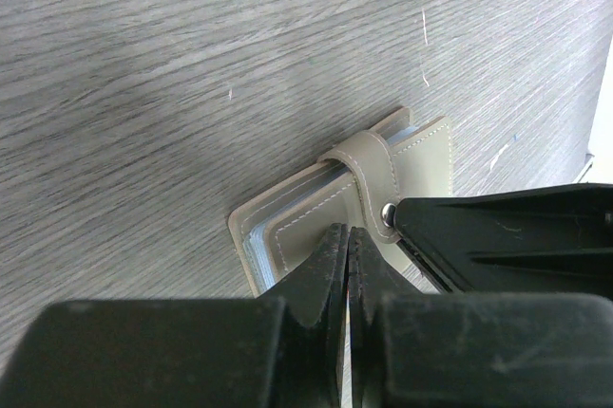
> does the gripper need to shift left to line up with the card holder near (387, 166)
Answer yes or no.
no
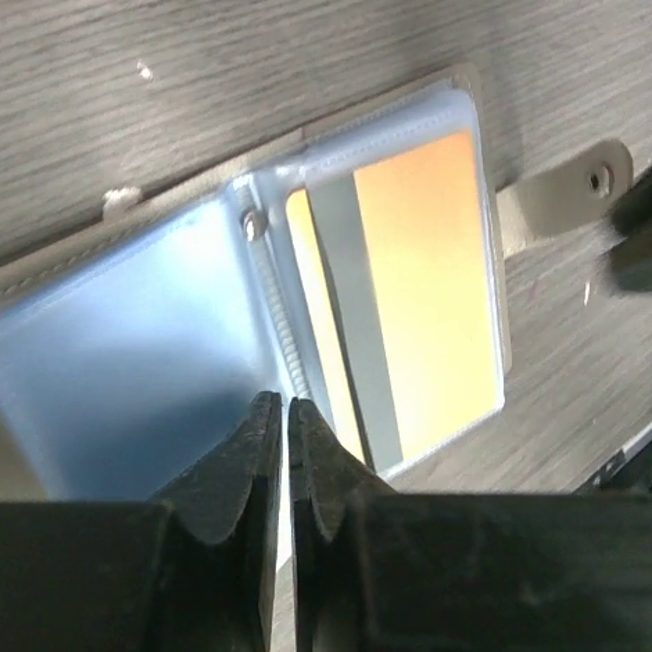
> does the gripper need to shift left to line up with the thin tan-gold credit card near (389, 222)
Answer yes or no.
no
